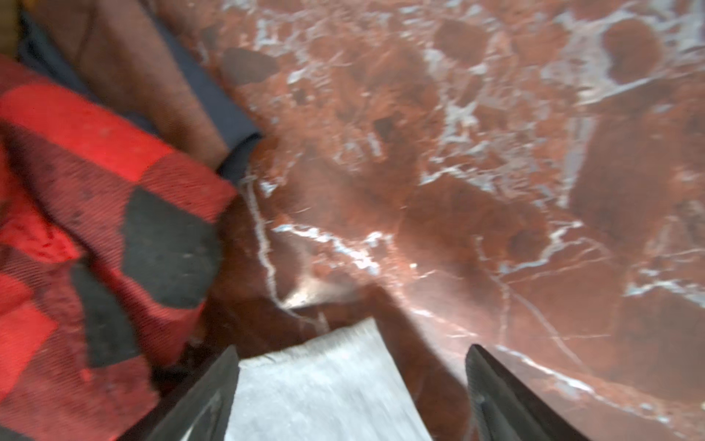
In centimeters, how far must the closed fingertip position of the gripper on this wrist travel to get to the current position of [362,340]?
3.3

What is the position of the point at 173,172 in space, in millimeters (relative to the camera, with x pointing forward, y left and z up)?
(84, 60, 15)

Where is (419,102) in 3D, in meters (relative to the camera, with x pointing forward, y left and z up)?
(0.100, -0.028, 0.044)

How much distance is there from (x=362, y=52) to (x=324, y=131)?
1.32 inches

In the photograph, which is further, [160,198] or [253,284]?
[253,284]

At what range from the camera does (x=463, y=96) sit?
0.316ft

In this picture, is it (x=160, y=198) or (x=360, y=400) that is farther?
(x=360, y=400)

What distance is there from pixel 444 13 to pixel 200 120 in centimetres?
10.0

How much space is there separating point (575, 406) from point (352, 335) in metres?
0.10

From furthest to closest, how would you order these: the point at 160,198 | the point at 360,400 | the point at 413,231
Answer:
the point at 360,400 → the point at 413,231 → the point at 160,198

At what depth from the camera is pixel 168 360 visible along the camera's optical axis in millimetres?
99

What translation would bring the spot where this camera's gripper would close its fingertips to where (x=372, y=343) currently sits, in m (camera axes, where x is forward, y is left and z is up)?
(0.031, -0.011, -0.008)

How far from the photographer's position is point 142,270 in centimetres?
9.0

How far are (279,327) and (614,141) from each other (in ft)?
0.54

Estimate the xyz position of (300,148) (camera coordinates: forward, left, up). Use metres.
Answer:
(0.114, 0.023, 0.031)

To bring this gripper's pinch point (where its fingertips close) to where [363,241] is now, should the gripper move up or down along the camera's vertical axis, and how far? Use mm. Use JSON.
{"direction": "up", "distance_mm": 41}

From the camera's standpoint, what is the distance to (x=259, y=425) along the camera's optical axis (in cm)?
14.5

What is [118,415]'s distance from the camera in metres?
0.08

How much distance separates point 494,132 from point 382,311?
3.45 inches

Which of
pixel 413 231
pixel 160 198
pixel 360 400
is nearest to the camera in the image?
pixel 160 198

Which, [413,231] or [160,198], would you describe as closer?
[160,198]

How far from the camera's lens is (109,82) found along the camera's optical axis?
0.11m

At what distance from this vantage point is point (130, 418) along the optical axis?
0.08 meters

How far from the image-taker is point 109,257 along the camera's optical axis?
90mm

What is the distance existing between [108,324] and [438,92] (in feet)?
0.49

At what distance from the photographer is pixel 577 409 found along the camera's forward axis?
11.0cm

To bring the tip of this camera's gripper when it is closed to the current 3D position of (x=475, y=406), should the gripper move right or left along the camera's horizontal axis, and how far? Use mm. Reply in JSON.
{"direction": "right", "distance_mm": 44}
